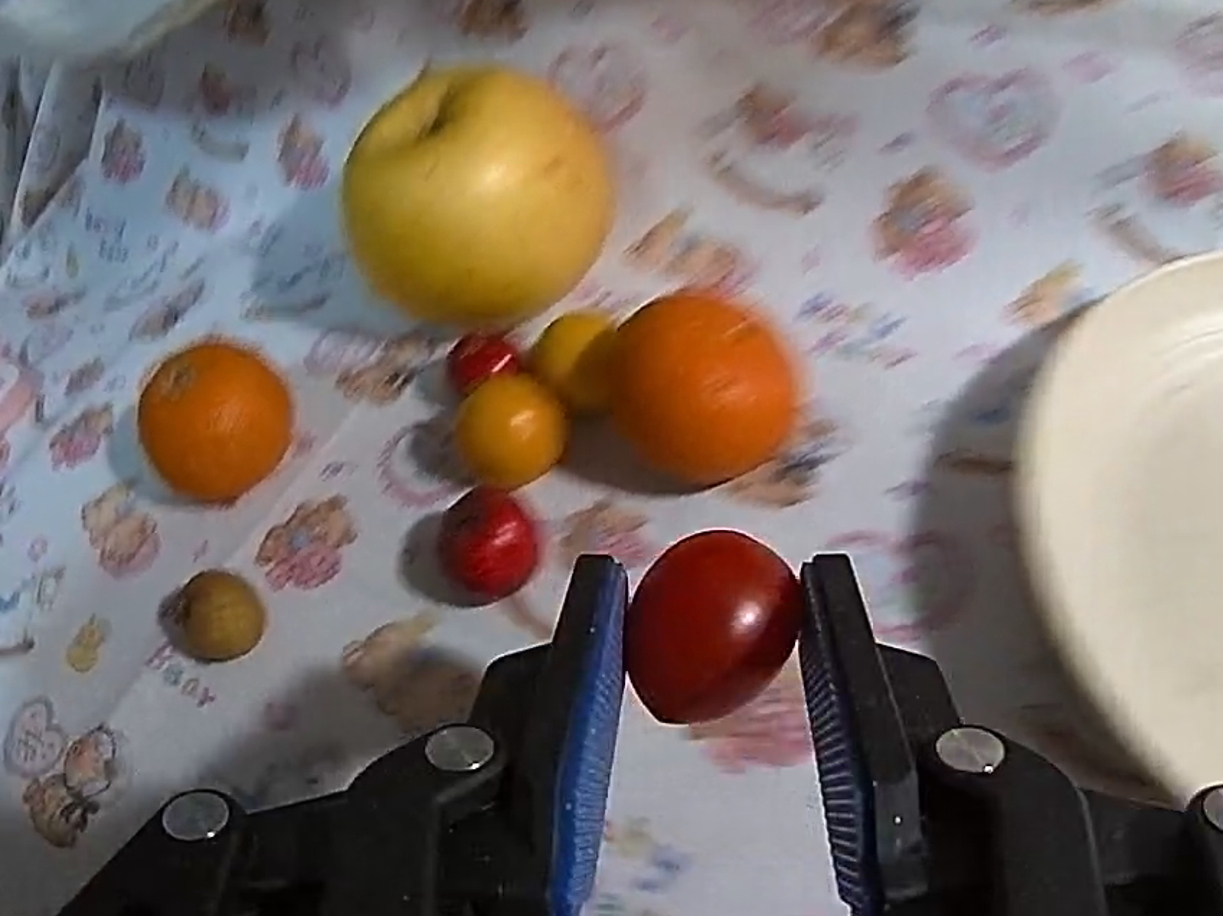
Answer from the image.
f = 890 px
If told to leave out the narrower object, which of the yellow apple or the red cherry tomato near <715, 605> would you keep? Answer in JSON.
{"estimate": "the yellow apple"}
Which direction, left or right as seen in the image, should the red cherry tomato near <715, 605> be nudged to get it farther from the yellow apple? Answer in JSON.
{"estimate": "right"}
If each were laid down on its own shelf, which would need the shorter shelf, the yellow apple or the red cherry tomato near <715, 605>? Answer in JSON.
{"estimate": "the red cherry tomato"}
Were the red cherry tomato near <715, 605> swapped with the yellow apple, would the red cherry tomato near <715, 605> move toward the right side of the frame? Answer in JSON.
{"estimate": "no"}
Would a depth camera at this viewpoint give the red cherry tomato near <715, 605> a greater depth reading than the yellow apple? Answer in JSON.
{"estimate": "no"}
